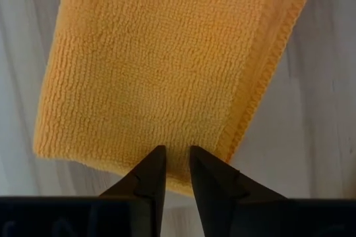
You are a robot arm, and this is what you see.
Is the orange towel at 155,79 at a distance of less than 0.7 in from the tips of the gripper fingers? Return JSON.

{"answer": false}

